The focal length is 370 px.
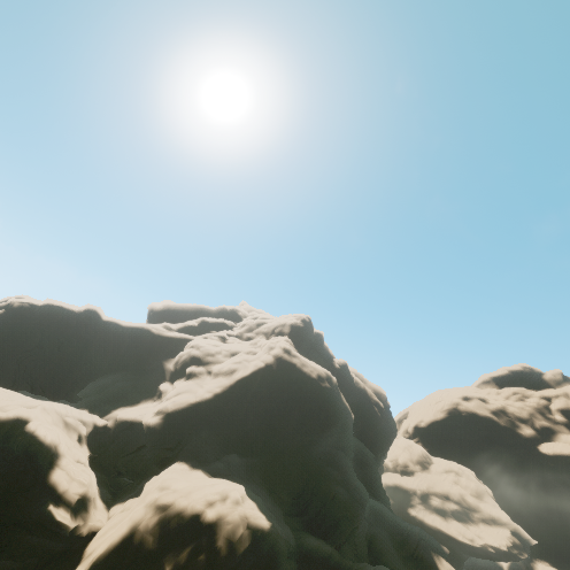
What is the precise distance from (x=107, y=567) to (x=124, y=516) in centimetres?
315

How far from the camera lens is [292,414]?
1503 inches

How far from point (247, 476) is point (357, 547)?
507 inches

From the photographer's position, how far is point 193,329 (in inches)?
2137

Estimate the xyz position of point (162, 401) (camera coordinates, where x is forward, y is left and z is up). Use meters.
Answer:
(36.84, 12.18, -11.91)

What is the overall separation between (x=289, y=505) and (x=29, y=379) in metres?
32.4

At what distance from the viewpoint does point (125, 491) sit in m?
29.4

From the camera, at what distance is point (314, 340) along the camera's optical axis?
6286 centimetres

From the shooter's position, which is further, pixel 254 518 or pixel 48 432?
pixel 254 518

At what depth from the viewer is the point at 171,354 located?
46.8 metres

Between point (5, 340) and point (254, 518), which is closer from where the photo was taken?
point (254, 518)

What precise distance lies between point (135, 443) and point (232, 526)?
13.2 m

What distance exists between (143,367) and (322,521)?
88.2ft

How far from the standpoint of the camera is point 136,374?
143 ft

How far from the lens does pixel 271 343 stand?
46961 mm

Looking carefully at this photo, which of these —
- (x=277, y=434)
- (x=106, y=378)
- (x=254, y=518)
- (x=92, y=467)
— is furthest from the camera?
(x=106, y=378)

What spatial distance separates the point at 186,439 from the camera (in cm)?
3173

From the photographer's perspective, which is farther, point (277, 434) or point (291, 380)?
point (291, 380)

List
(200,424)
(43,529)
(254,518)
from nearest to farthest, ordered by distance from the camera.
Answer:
(43,529), (254,518), (200,424)

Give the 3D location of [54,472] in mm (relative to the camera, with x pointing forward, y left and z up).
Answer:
(22120, 13754, -11398)

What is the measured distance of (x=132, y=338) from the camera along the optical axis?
155 feet

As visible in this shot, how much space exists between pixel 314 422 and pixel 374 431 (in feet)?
80.2

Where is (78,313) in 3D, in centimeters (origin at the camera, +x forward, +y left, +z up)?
(4717, 2597, -388)
